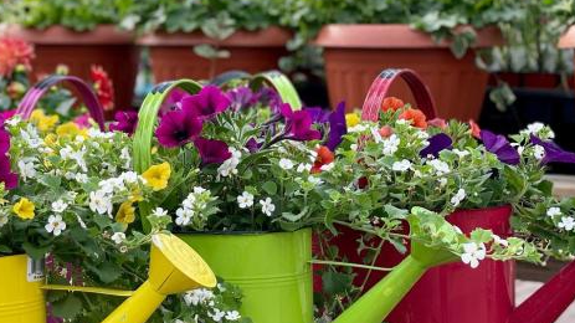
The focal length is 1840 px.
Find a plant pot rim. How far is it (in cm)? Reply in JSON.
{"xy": [393, 37], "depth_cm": 295.0}
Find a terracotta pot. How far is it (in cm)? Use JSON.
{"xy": [402, 52], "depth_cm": 297.9}
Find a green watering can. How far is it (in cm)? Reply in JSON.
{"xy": [278, 321], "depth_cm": 178.0}
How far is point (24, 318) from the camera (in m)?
1.662
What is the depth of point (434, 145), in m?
1.881
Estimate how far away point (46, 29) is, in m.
3.555
